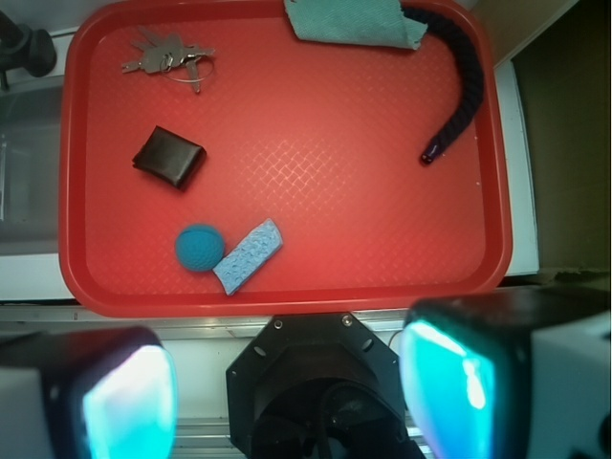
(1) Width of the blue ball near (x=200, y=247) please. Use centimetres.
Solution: Somewhere near 4 centimetres.
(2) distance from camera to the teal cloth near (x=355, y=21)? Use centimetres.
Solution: Looks like 28 centimetres.
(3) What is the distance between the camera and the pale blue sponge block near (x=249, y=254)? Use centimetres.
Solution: It's 26 centimetres away.
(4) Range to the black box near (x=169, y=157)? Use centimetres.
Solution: 26 centimetres, roughly.
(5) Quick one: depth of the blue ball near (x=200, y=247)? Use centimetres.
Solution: 26 centimetres from the camera.
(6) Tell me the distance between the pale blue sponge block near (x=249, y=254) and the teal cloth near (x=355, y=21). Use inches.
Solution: roughly 9 inches
